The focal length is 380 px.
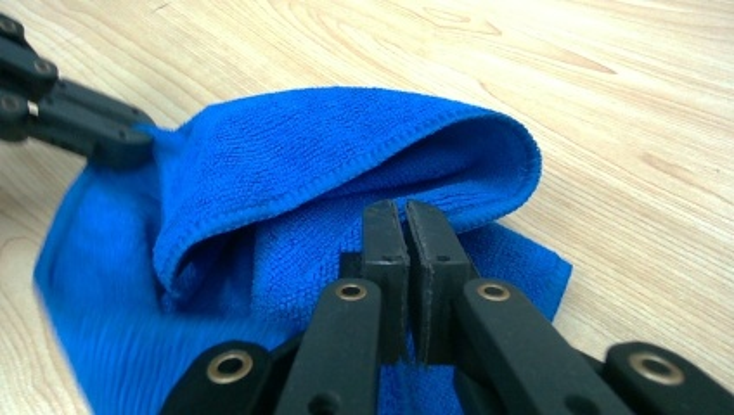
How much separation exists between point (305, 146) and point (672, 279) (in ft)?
0.49

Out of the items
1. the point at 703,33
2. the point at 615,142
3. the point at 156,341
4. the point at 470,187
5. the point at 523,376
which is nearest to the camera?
the point at 523,376

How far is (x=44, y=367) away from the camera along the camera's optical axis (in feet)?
0.49

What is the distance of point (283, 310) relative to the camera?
109mm

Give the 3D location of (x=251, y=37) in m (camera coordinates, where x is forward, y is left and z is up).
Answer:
(0.272, 0.083, 0.123)

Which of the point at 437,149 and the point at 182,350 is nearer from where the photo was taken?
the point at 182,350

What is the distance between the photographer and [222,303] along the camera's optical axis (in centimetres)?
13.0

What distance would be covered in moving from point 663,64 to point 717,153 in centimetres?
6.7

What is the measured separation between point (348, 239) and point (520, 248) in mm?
66

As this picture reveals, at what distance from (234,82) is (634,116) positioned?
233mm

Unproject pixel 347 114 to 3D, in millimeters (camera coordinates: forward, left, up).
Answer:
(120, 6, 29)

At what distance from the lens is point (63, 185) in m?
0.21

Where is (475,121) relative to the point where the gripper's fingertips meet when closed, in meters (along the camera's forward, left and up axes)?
(0.002, -0.024, 0.033)

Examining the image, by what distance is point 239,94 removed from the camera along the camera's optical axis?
237 mm

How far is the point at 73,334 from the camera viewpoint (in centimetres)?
9.5

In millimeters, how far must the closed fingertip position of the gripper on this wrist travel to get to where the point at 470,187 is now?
34

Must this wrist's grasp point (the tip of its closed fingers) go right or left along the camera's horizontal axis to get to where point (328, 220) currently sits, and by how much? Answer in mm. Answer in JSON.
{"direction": "left", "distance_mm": 21}

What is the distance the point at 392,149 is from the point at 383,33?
188 mm

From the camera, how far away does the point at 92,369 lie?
0.09 metres

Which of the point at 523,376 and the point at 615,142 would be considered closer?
the point at 523,376

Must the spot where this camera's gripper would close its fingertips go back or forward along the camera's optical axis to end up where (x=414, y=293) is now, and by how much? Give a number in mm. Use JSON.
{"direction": "back", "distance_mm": 32}

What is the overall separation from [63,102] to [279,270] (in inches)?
4.90

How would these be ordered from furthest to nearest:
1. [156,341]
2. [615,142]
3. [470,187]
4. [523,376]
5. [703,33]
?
[703,33], [615,142], [470,187], [156,341], [523,376]

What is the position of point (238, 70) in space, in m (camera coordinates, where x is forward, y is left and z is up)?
(0.251, 0.086, 0.092)

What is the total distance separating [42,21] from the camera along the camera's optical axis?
0.32 metres

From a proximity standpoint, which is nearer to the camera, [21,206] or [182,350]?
[182,350]

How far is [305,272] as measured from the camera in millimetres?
111
